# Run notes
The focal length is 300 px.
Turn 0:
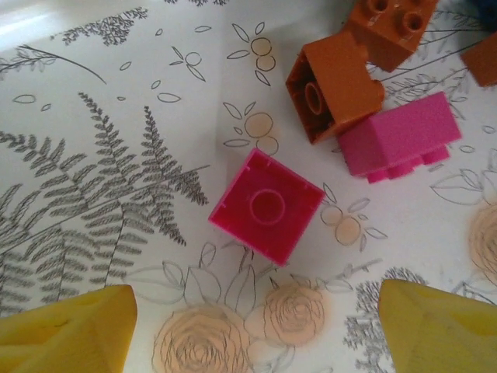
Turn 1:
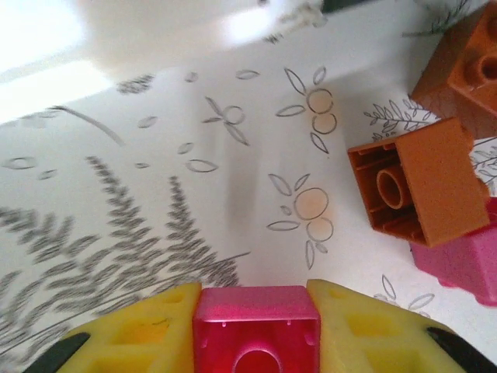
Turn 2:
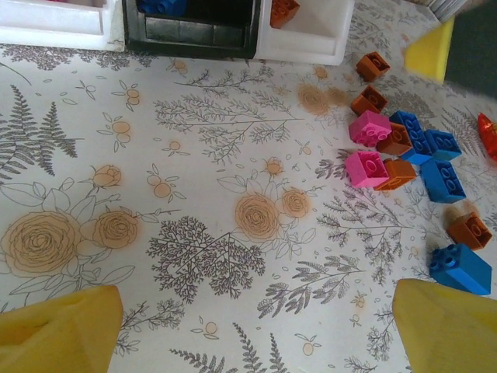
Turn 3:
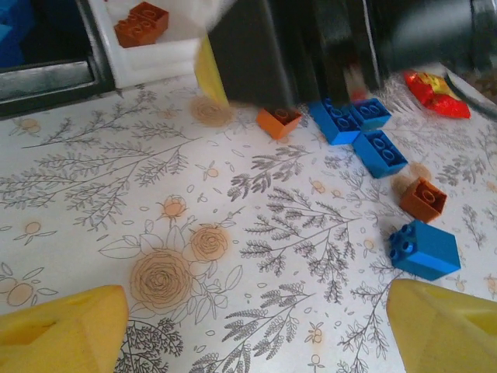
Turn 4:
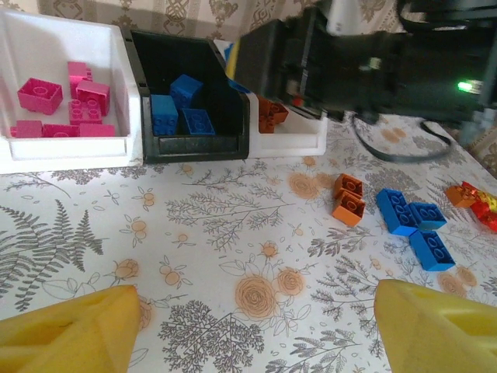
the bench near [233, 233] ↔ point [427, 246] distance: 24.3 cm.
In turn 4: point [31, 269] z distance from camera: 23.3 cm.
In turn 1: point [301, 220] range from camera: 10.9 cm.
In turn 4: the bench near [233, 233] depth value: 31.7 cm.
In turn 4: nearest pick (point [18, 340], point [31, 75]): Point [18, 340].
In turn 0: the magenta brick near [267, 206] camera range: 11.0 cm.
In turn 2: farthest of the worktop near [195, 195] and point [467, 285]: Point [467, 285].
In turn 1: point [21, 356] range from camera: 10.1 cm.
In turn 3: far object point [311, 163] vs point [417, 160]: Point [417, 160].
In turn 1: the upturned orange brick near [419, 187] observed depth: 8.0 cm.
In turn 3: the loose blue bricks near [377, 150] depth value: 31.0 cm.
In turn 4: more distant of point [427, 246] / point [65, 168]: Point [427, 246].
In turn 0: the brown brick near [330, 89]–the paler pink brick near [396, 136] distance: 2.9 cm.
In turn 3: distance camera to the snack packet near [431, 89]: 42.3 cm.
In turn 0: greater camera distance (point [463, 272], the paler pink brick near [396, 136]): Point [463, 272].
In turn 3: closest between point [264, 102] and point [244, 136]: Point [264, 102].
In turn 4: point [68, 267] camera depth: 24.3 cm.
